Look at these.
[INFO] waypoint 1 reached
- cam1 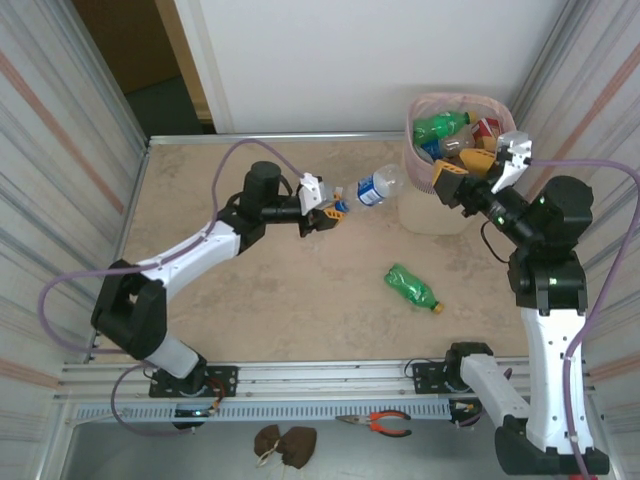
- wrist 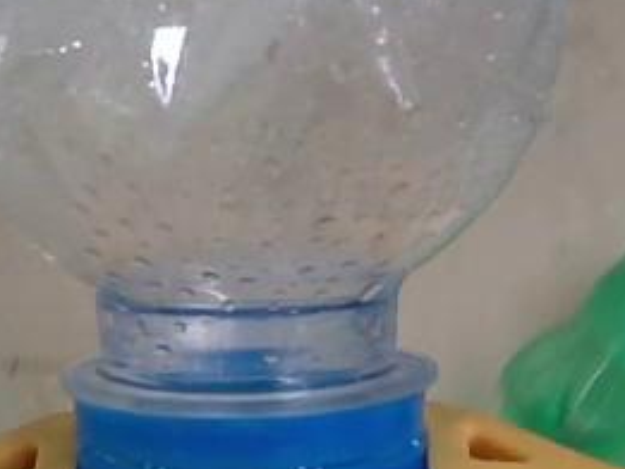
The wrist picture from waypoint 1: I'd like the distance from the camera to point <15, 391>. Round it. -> 41 cm
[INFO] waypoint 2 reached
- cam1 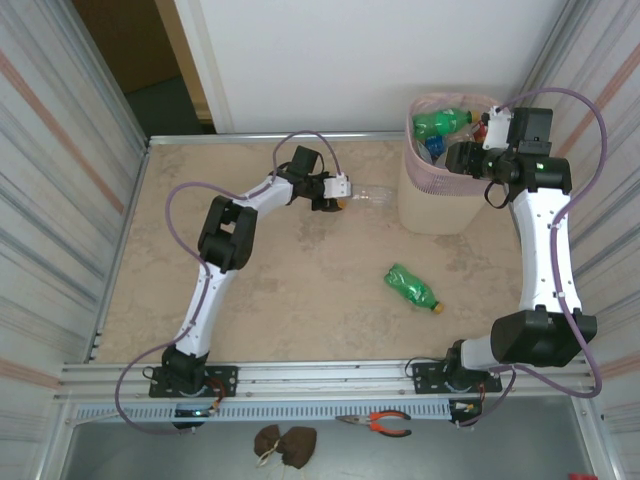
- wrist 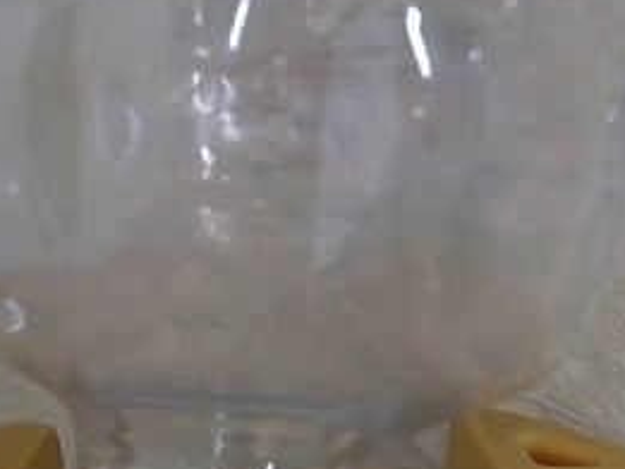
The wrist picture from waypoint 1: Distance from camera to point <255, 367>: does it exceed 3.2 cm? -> Yes
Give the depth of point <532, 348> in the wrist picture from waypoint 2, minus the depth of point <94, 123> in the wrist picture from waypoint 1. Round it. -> 3 cm
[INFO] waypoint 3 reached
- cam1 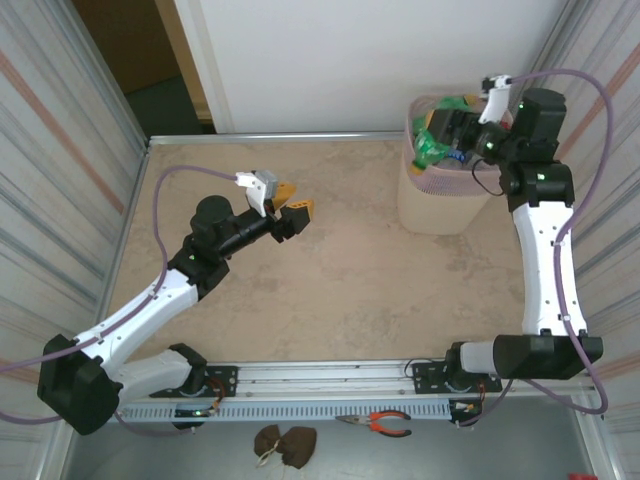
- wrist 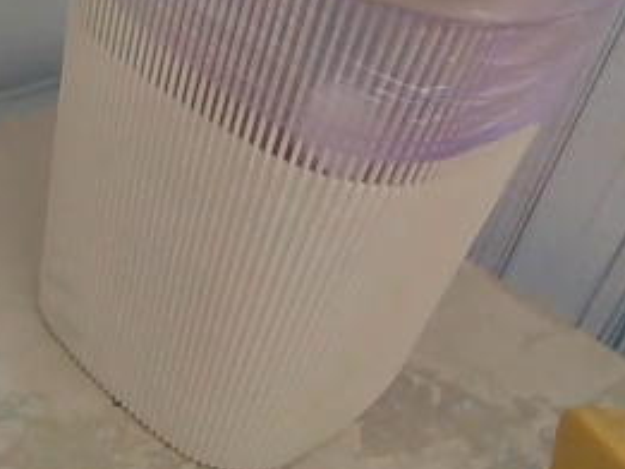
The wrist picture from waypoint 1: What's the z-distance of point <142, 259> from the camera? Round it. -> 7 cm
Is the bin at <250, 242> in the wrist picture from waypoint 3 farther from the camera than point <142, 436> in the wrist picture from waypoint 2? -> Yes
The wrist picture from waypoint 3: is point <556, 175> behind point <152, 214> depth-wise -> Yes
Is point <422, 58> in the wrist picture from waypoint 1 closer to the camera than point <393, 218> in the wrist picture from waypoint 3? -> Yes
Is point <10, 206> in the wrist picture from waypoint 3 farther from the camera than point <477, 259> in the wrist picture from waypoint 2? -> Yes
